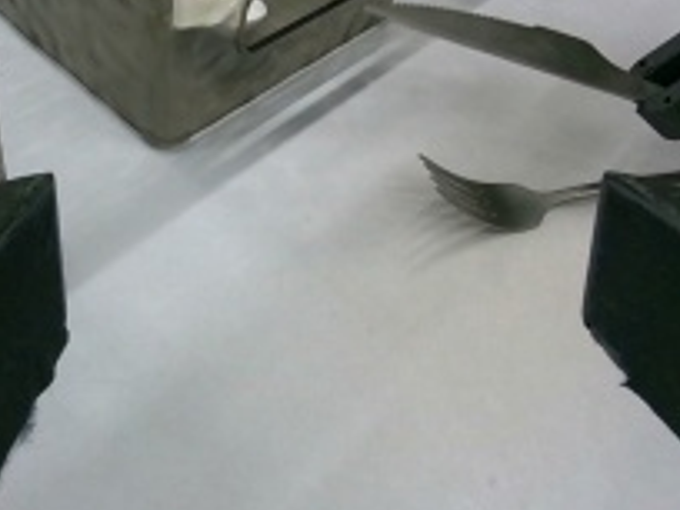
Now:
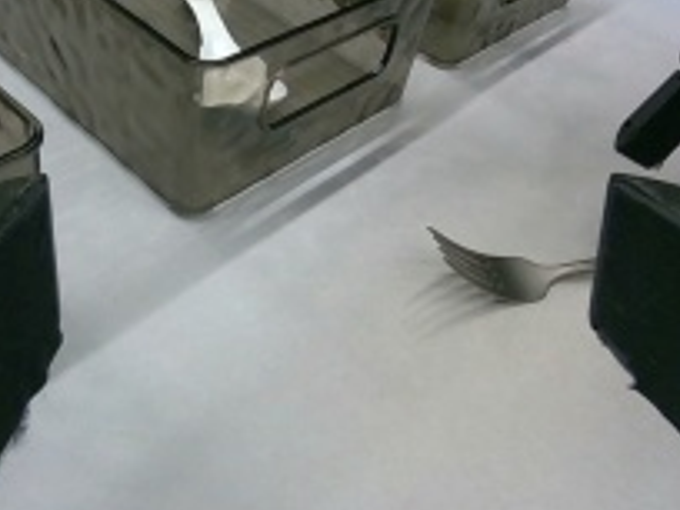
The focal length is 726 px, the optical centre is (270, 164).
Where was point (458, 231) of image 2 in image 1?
[449, 157]
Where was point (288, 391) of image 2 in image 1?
[272, 331]
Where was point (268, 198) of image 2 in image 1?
[248, 126]
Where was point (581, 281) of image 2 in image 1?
[577, 207]
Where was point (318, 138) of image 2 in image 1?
[300, 61]
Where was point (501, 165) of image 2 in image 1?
[494, 86]
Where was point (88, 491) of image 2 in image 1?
[63, 443]
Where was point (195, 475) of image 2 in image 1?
[176, 421]
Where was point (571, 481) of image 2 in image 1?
[567, 415]
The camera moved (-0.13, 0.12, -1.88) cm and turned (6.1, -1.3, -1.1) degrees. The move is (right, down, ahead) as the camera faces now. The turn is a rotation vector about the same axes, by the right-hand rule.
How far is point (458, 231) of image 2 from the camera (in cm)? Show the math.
Same point in image 1: (449, 157)
Lens distortion: small
With the camera's turn undone = (449, 157) rotated by (-6.1, 1.3, 1.1) degrees = (467, 238)
Disparity in x = 467 - 458 = 9 px, too small to triangulate
Estimated depth ≈ 31.2 cm
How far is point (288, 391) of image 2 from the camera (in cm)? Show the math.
Same point in image 1: (272, 331)
Lens distortion: small
With the camera's turn undone = (272, 331) rotated by (-6.1, 1.3, 1.1) degrees = (285, 415)
Disparity in y = 415 - 391 = 24 px
Pixels from centre = 415 - 164 = 251 px
Depth = (focal length * move down - pixels from centre * move ahead) / disparity = (726 * 0.12 - 251 * (-1.88)) / 24 = (87.12 - (-471.88)) / 24 = 559 / 24 = 23.3 cm
